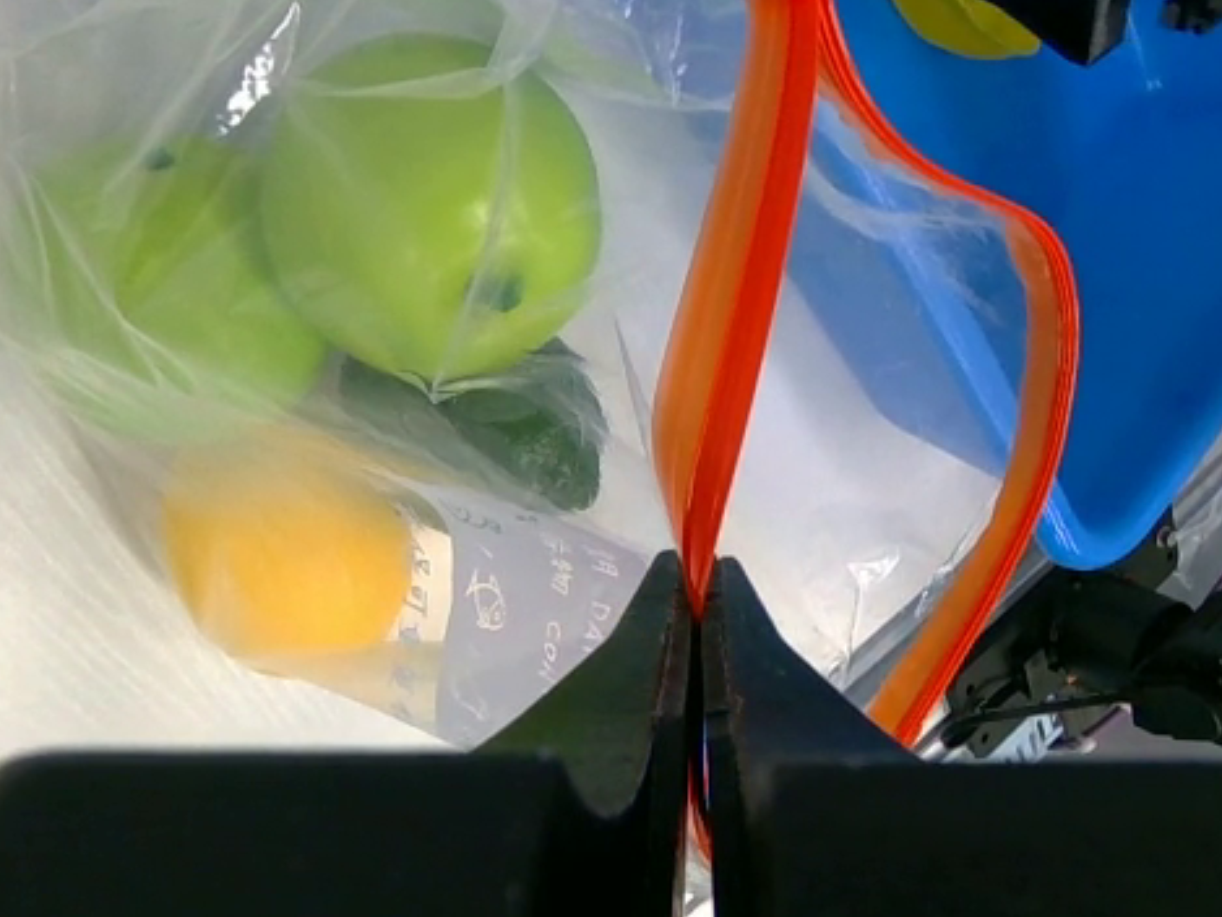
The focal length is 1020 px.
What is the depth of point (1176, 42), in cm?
51.1
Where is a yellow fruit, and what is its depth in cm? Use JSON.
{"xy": [287, 553], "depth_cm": 29.8}
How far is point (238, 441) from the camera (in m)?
0.301
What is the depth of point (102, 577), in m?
0.313
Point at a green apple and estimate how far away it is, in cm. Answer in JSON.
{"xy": [155, 319], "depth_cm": 28.1}
